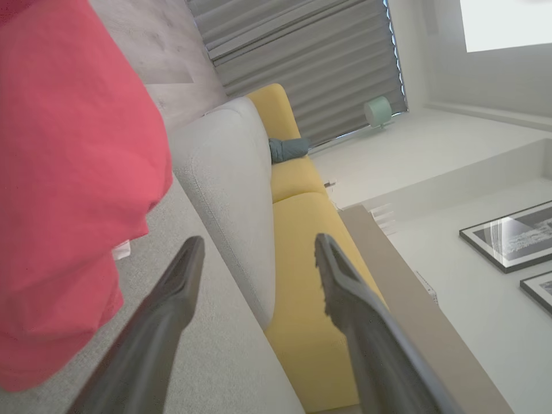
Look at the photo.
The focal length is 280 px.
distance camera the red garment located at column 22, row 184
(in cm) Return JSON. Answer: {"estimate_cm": 9}
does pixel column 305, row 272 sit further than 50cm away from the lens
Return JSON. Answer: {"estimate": true}
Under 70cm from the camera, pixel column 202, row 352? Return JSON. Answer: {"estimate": true}
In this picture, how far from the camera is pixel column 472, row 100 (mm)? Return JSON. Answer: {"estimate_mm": 2898}
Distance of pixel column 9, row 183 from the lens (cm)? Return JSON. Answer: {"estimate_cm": 9}
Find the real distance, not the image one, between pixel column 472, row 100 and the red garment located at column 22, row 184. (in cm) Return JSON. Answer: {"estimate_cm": 363}
